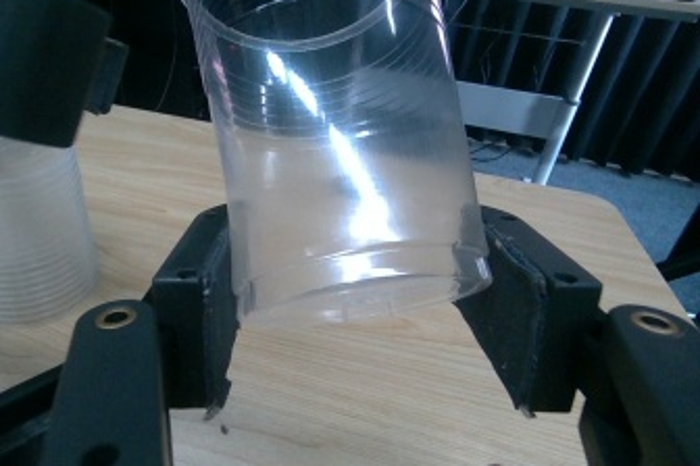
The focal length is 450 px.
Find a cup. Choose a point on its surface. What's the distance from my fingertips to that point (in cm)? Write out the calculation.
Where the fingertips would meet: pixel (343, 244), depth ~ 11.2 cm
Cup: pixel (359, 244), depth ~ 7.0 cm
Forward = object depth - fingertip depth = 7.0 - 11.2 = -4.2 cm
Right of the fingertips ~ -0.1 cm
Down from the fingertips ~ -0.2 cm
Straight-line distance = sqrt(forward**2 + right**2 + down**2) = sqrt((-4.2)**2 + (-0.1)**2 + (-0.2)**2) = 4.2 cm
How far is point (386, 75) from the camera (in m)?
0.075
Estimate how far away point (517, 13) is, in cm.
183.4
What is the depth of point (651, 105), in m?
1.910
